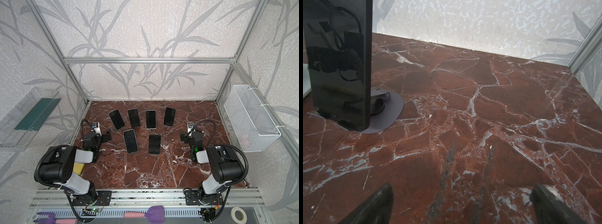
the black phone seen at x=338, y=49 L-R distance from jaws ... Left 112 millimeters
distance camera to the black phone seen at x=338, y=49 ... 131 millimeters
